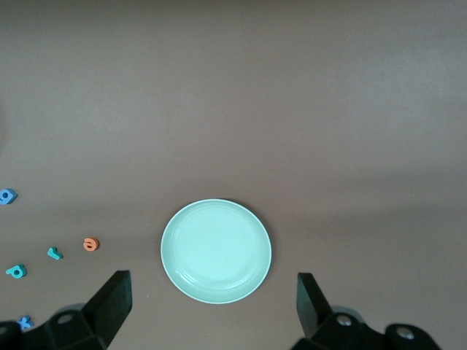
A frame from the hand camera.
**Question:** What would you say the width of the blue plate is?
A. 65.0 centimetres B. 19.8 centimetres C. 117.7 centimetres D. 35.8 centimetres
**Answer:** B

